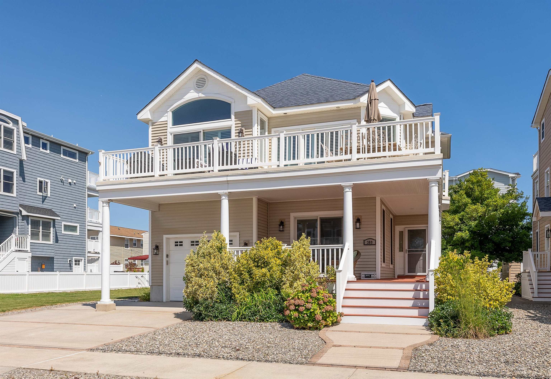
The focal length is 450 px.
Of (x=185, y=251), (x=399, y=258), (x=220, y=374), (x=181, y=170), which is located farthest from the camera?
(x=399, y=258)

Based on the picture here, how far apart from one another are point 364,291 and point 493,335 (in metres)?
3.11

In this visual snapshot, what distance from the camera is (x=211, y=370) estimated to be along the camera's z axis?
6008 millimetres

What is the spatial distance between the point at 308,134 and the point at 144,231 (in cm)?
4165

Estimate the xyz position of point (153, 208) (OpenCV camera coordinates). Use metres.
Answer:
(-4.06, 0.65, 15.16)

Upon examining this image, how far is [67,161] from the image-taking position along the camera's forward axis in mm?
30688

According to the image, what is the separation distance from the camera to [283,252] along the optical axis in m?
10.6

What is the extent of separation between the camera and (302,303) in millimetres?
8992

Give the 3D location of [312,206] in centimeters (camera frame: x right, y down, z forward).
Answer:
(119, 55, 1448)

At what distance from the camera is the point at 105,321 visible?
1047cm

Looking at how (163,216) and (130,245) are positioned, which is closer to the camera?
(163,216)

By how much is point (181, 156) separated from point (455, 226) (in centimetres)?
1621

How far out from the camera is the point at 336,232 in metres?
14.2

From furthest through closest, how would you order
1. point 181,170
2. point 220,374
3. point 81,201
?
point 81,201 → point 181,170 → point 220,374

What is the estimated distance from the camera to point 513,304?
14.4m

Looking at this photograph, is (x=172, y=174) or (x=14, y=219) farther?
(x=14, y=219)

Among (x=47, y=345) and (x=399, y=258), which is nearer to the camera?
(x=47, y=345)

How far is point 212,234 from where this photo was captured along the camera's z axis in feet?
38.9

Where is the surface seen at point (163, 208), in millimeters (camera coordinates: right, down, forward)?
(-3797, 652, 15422)

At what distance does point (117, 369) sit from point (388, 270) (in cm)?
1119

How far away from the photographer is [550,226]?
1917 centimetres

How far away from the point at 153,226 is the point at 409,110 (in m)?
9.39

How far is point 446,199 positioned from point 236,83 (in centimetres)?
865
